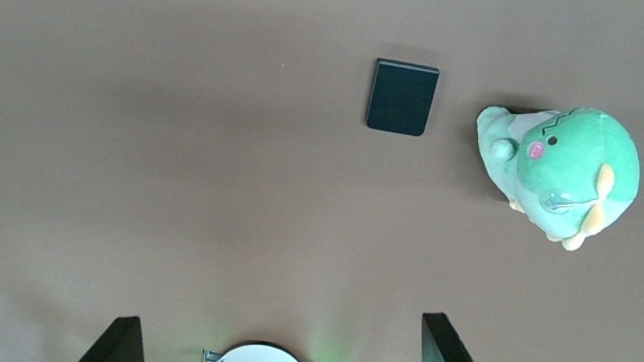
After a horizontal flip (left swapped with right), which half of the image would the green dinosaur plush be in, left or right? -> Left
If the items were listed from top to bottom as they appear in the image, would the green dinosaur plush come before the black phone? -> No
Sliding the black phone away from the green dinosaur plush? Push it right or left, as the camera sees it? -> Left
In a y-up frame laid over the photo, is the y component of the offset vector from the black phone toward the green dinosaur plush positive or negative? -> Negative
